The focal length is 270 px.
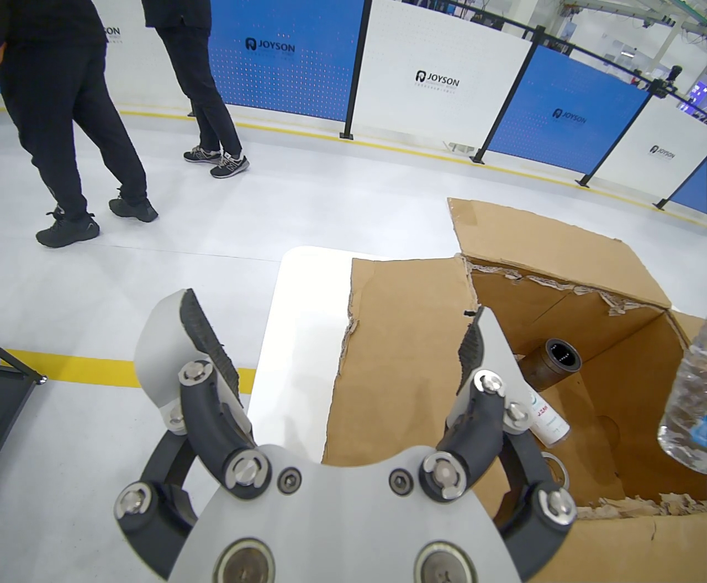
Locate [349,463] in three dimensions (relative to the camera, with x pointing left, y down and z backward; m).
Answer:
(-0.005, 0.113, -0.176)

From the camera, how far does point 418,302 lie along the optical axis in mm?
254

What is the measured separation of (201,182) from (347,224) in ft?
3.202

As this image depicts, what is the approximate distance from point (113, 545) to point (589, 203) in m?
4.271

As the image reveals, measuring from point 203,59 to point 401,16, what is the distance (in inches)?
64.83

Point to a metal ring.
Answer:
(554,468)

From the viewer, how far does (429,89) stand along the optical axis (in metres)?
2.278

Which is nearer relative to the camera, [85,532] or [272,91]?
[85,532]

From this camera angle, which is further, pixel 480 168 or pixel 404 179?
pixel 480 168

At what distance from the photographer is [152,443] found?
2.643 feet

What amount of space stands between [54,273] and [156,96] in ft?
6.755

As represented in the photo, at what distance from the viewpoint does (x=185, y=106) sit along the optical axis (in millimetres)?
2278

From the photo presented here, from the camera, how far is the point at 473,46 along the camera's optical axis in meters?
2.029

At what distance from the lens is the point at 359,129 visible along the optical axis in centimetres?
252.5

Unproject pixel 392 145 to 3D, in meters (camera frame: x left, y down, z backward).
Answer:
(-0.507, -1.529, -2.613)

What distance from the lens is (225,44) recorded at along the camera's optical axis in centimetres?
198.3

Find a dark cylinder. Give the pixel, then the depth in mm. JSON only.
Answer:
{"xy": [554, 360], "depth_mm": 331}

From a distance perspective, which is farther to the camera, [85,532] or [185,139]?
[185,139]

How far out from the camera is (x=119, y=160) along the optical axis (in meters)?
1.151
